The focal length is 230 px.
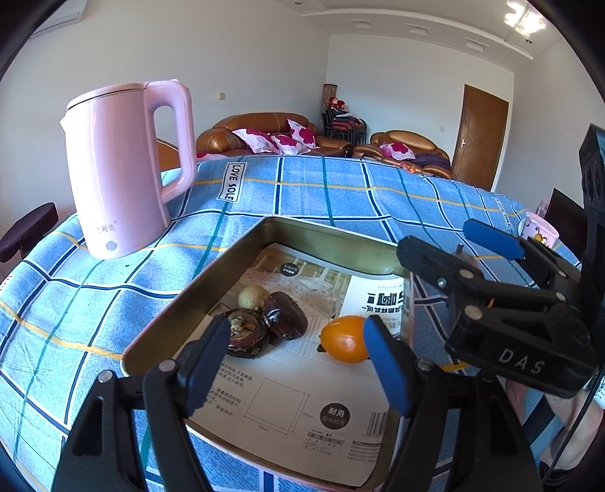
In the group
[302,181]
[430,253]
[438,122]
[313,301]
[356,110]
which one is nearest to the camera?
[430,253]

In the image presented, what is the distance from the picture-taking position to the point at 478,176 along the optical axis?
293.3cm

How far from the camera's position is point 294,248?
0.838 ft

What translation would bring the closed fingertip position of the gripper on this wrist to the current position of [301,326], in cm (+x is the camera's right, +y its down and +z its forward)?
(0.4, 1.3, 2.7)

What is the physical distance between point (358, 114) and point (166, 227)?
4368 mm

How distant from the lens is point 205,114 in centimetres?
202.1

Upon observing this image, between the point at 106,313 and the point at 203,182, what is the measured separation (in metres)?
0.271

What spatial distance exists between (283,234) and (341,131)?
3.845 metres

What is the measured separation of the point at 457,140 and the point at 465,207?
12.985ft

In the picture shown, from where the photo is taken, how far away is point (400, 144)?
2.910m

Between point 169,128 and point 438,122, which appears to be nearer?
point 169,128

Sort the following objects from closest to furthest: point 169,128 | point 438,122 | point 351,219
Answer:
1. point 351,219
2. point 169,128
3. point 438,122

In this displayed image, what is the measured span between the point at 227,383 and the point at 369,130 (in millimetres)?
4443

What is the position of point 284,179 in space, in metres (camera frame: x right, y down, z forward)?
(-0.018, -0.133, 0.372)

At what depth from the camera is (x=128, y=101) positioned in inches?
6.37

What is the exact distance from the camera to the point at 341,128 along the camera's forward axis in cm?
334.2

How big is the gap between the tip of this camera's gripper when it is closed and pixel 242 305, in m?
0.056

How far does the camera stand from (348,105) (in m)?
3.541

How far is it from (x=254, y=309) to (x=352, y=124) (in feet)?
12.882

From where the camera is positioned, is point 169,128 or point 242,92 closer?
point 169,128

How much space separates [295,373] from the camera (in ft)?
0.478

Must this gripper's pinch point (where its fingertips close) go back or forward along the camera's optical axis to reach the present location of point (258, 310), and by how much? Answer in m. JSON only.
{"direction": "forward", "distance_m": 0.033}

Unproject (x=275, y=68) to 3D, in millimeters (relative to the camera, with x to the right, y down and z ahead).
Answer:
(-293, -2684, 2433)

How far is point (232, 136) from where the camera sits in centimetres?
203.9

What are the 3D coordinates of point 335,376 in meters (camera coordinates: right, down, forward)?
(0.028, 0.082, 0.144)

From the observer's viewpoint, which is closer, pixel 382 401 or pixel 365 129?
pixel 382 401

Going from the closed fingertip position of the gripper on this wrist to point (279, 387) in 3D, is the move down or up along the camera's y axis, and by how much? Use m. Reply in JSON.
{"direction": "down", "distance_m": 0.050}
